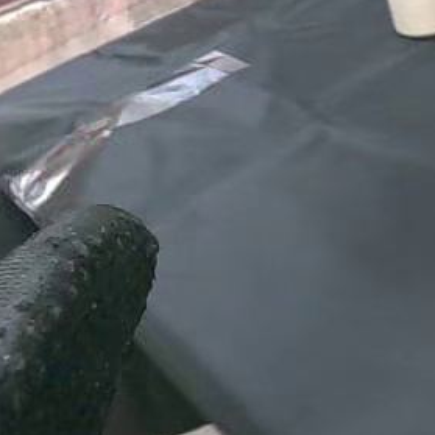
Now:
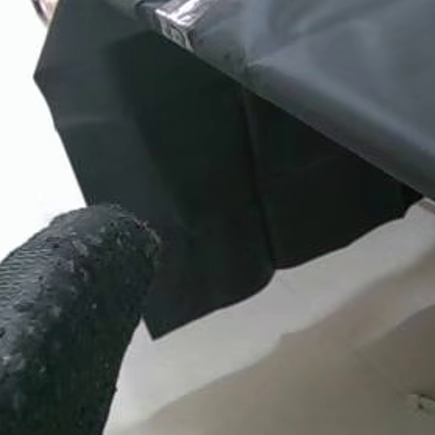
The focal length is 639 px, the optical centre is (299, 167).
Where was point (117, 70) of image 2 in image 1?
[8, 218]
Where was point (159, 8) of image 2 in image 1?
[13, 183]
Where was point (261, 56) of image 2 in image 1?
hidden
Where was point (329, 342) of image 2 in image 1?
out of view
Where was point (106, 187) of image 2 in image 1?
hidden
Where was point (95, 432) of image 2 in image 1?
on the gripper
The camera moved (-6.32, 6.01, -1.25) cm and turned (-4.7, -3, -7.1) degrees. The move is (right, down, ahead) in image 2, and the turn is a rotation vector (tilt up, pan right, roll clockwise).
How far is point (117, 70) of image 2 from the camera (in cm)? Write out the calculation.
In image 1: (8, 218)
Lens distortion: small
With the camera's turn undone = (8, 218) rotated by (4.7, 3, 7.1) degrees = (47, 132)
Disparity in x = 47 - 117 = -70 px
Pixels from centre = 47 - 299 = -252 px
Depth = (focal length × move right - pixels from centre × move ahead) / disparity = (639 × (-6.32) - (-252) × (-1.25)) / (-70) = (-4038.48 - 315) / (-70) = -4353.48 / (-70) = 62.2 cm
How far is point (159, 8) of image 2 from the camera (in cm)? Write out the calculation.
In image 1: (13, 183)
Lens distortion: small
With the camera's turn undone = (13, 183) rotated by (4.7, 3, 7.1) degrees = (55, 98)
Disparity in x = 55 - 159 = -104 px
Pixels from centre = 55 - 299 = -244 px
Depth = (focal length × move right - pixels from centre × move ahead) / disparity = (639 × (-6.32) - (-244) × (-1.25)) / (-104) = (-4038.48 - 305) / (-104) = -4343.48 / (-104) = 41.8 cm
